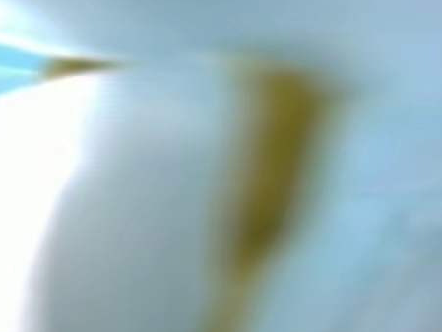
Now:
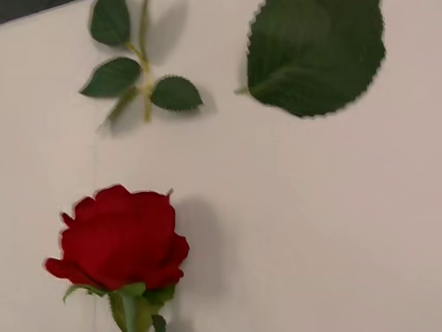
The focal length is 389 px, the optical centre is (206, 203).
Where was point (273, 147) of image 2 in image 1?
out of view
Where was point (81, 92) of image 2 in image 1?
out of view
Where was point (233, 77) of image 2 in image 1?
out of view
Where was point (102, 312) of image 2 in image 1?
out of view
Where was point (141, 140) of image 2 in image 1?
out of view
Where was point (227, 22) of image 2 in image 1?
out of view
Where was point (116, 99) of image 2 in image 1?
out of view
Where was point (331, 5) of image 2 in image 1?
out of view
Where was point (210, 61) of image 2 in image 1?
out of view
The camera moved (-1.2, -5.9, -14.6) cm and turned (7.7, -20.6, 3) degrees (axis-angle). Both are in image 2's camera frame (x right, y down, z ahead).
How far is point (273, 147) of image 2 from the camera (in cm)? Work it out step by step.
In image 1: out of view, so can't triangulate
Depth ≈ 27.1 cm
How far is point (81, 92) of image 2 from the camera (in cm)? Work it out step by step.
In image 1: out of view, so can't triangulate
Depth ≈ 33.0 cm
